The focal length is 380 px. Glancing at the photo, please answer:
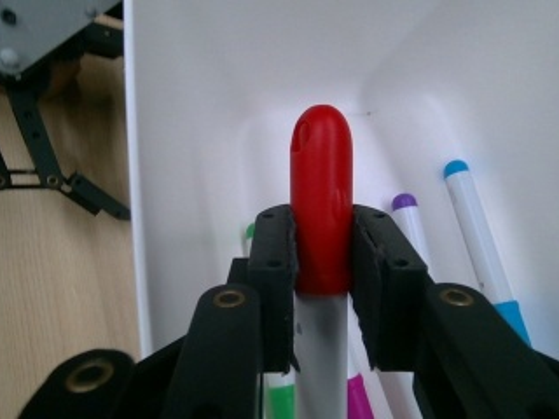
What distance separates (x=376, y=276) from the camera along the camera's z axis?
0.254ft

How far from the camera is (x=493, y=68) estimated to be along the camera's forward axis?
0.684 feet

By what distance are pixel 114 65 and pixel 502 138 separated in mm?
260

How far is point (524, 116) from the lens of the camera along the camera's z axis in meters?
0.20

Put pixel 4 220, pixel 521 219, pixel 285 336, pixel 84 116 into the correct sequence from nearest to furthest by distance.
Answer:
pixel 285 336, pixel 521 219, pixel 4 220, pixel 84 116

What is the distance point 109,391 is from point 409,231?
19.3cm

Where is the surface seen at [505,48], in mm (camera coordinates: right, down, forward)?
(120, -86, 196)

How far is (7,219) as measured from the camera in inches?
9.33

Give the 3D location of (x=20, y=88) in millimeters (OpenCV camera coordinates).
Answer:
(-124, -58, 183)

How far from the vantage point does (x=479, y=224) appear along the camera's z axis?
219 millimetres

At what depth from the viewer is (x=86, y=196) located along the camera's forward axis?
0.20 m

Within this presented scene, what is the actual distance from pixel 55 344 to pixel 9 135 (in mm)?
138

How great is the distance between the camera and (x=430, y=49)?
22.2 centimetres

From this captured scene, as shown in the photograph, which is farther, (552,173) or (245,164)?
(245,164)

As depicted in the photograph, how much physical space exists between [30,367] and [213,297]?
20.2cm

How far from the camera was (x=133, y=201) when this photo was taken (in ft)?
0.28

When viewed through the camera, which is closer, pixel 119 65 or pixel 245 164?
pixel 245 164

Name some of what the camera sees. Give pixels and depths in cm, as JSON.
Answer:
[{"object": "red-capped marker", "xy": [322, 210], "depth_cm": 9.6}, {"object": "blue-capped marker", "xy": [481, 245], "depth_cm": 21.6}]
